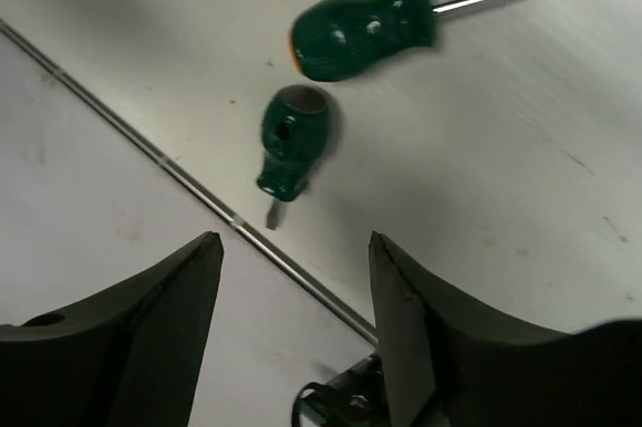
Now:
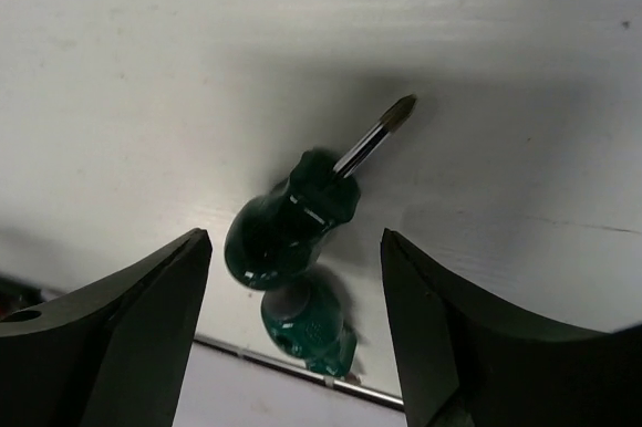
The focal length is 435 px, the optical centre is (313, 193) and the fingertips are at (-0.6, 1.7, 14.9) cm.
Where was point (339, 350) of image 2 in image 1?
[300, 177]
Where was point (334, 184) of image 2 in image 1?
[431, 16]
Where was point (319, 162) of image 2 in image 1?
out of view
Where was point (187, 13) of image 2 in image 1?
out of view
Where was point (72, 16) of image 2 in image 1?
out of view
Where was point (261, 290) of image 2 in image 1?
[301, 74]
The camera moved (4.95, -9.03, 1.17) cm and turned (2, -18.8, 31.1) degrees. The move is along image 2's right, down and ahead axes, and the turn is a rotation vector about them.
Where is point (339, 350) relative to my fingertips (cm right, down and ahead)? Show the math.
Same point in image 1: (300, 177)
Lens distortion: small
Without the rotation = (300, 177) rotated by (-2, 18.8, -31.1) degrees = (437, 161)
Shift in y = 161 − 350 = -189 px
Pixels from centre = 161 − 193 = -32 px
Depth = (focal length × move down − pixels from centre × move ahead) ÷ shift = (435 × (-9.03) − (-32) × 1.17) ÷ (-189) = (-3928.05 − (-37.44)) ÷ (-189) = -3890.61 ÷ (-189) = 20.6 cm
Right of the camera = (x − centre x) × depth ÷ focal length = (339 − 313) × 20.6 ÷ 435 = 1.2 cm
Down from the camera = (y − centre y) × depth ÷ focal length = (350 − 193) × 20.6 ÷ 435 = 7.4 cm
From the fingertips = (right, down, depth) − fingertips = (1.2, 7.4, 20.6) − (-0.6, 1.7, 14.9) = (1.8, 5.7, 5.7) cm
Would closing now pinch that exact spot? no
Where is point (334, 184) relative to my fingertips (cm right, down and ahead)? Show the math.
Same point in image 1: (431, 16)
Lens distortion: small
Without the rotation = (431, 16) rotated by (-2, 18.8, -31.1) degrees = (470, -64)
Shift in y = -64 − 184 = -248 px
Pixels from centre = -64 − 193 = -257 px
Depth = (focal length × move down − pixels from centre × move ahead) ÷ shift = (435 × (-9.03) − (-257) × 1.17) ÷ (-248) = (-3928.05 − (-300.69)) ÷ (-248) = -3627.36 ÷ (-248) = 14.6 cm
Right of the camera = (x − centre x) × depth ÷ focal length = (334 − 313) × 14.6 ÷ 435 = 0.7 cm
Down from the camera = (y − centre y) × depth ÷ focal length = (184 − 193) × 14.6 ÷ 435 = -0.3 cm
From the fingertips = (right, down, depth) − fingertips = (0.7, -0.3, 14.6) − (-0.6, 1.7, 14.9) = (1.3, -2.0, -0.3) cm
Would closing now pinch that exact spot? maybe
